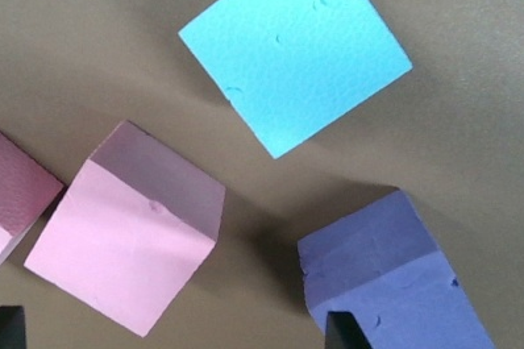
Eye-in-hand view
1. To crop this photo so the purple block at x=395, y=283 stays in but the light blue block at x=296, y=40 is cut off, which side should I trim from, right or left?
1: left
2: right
1
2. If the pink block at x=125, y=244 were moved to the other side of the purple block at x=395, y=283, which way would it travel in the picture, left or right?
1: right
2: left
1
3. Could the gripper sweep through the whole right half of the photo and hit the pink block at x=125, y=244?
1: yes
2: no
2
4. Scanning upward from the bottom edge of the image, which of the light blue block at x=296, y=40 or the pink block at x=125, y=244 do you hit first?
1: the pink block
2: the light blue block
1
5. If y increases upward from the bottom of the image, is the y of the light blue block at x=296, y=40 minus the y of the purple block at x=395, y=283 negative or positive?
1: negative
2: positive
2
